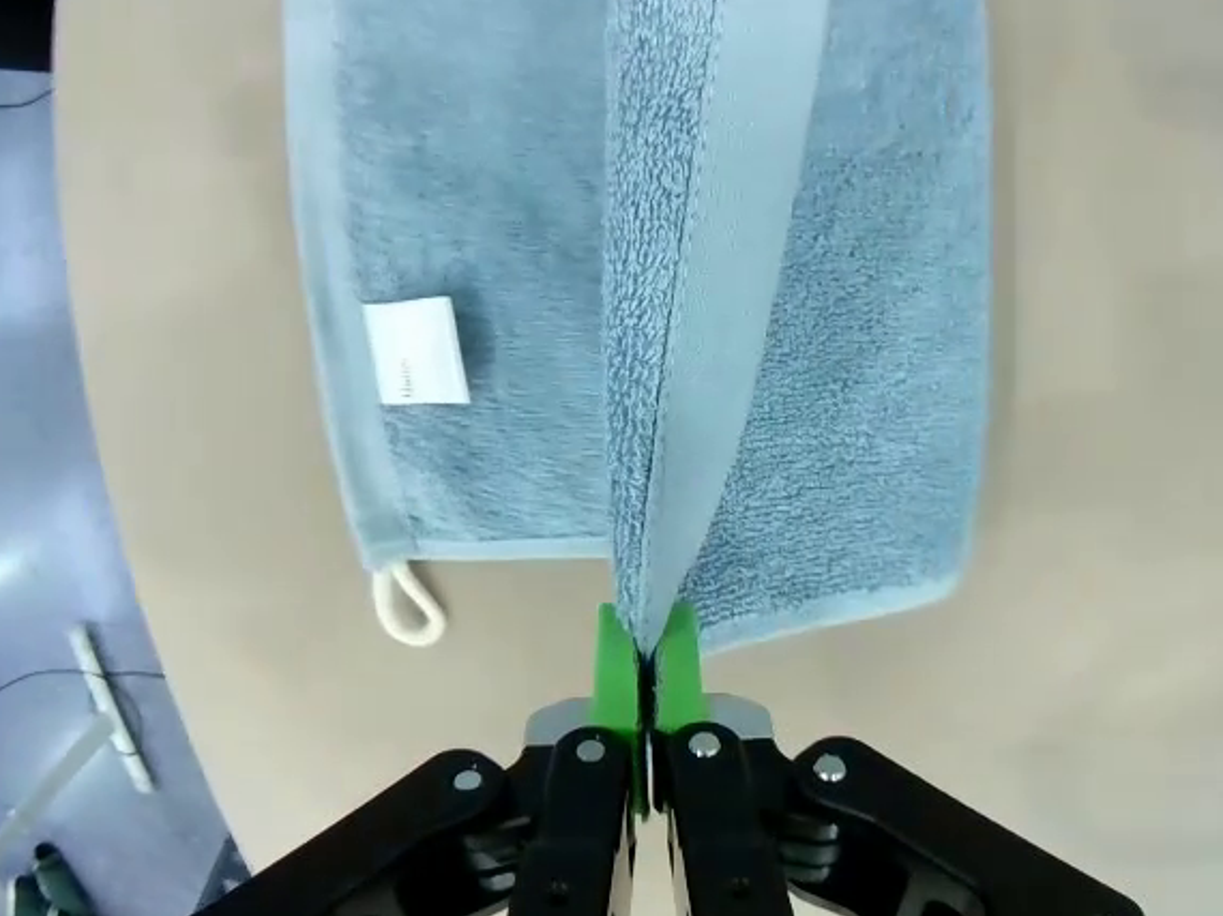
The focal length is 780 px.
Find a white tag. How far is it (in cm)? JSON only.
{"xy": [415, 340], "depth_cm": 22.2}
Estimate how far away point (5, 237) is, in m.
1.15
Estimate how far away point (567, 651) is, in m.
0.26
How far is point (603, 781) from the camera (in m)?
0.10
